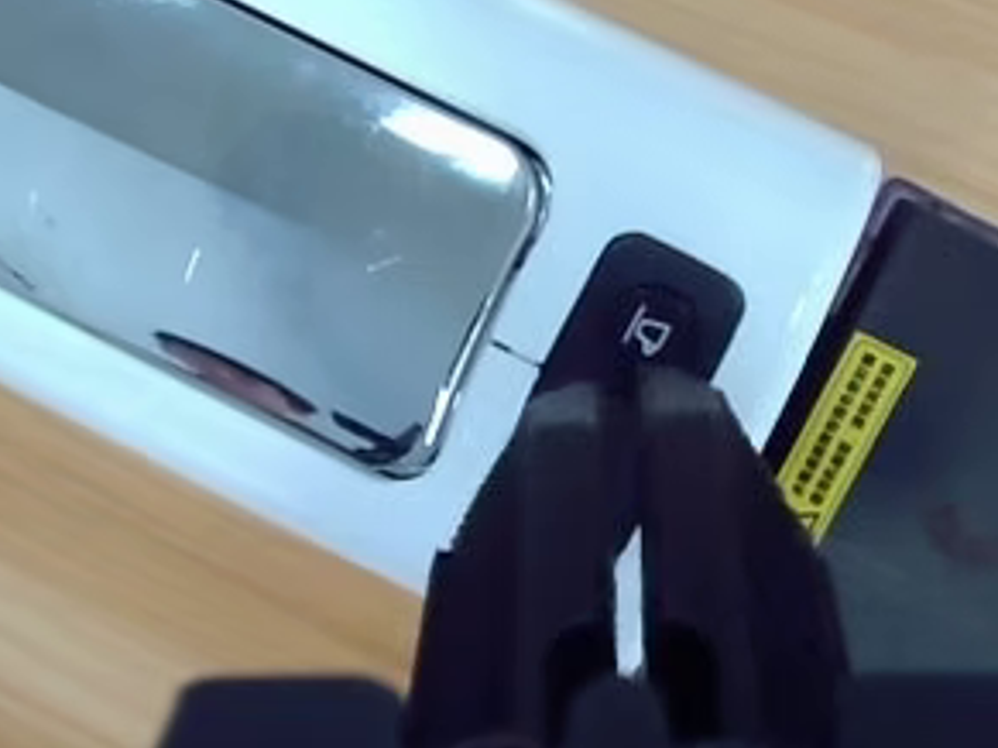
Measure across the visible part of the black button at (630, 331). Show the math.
Actual size ≈ 2.0 cm
Edge pixels: (577, 305), (712, 372)
Size in pixels = √((712 - 577)² + (372 - 305)²) = 151 px
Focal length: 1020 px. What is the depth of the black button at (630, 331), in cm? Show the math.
Distance from the camera = focal length × actual size / size in pixels = 1020 × 2.0 / 151 = 13.5 cm
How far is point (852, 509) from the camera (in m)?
0.19
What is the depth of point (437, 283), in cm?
13.7
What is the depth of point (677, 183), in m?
0.14
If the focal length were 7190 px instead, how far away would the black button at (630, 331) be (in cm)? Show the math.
Distance from the camera = focal length × actual size / size in pixels = 7190 × 2.0 / 151 = 95.2 cm
